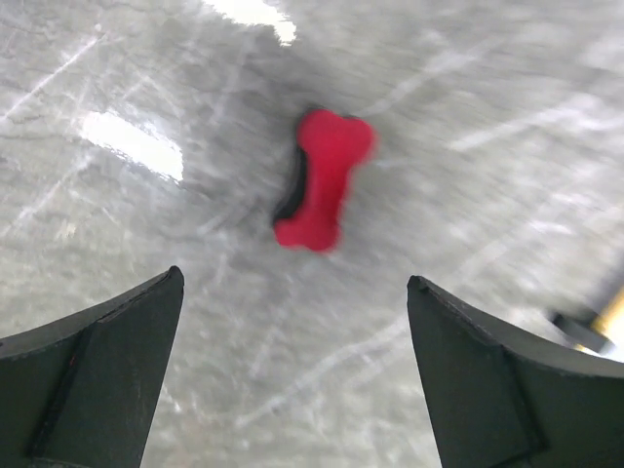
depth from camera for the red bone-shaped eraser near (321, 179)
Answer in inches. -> 7.3 in.
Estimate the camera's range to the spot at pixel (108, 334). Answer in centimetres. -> Close to 9.2 cm.
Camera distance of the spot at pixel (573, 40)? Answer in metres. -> It's roughly 0.197 m from the lens.
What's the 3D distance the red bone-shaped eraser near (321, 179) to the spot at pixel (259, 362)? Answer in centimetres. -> I'd say 14.2 cm.
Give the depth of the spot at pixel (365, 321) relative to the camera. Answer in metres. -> About 0.258 m.
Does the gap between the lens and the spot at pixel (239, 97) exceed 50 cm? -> No.
